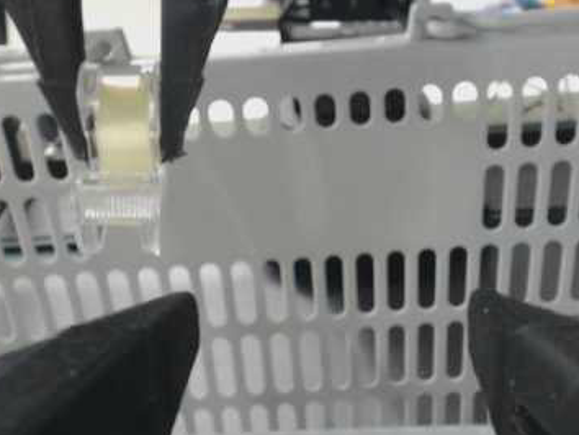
Question: I'd like the distance from the camera to the spot at column 79, row 53.
Answer: Estimated at 28.1 cm.

Question: From this vantage point, how far off is the spot at column 108, row 298?
Answer: Roughly 45.3 cm from the viewpoint.

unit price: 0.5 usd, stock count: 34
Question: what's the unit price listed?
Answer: the unit price is 0.5 usd.

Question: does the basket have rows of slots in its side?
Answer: yes, lots of them

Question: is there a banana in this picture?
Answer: no, there's no banana in view.

Question: Depth estimate for the tape dispenser at pixel column 118, row 139, please.
Answer: Somewhere near 27.2 cm.

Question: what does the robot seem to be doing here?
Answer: it seems to be moving a small clear tape dispenser by a plastic basket.

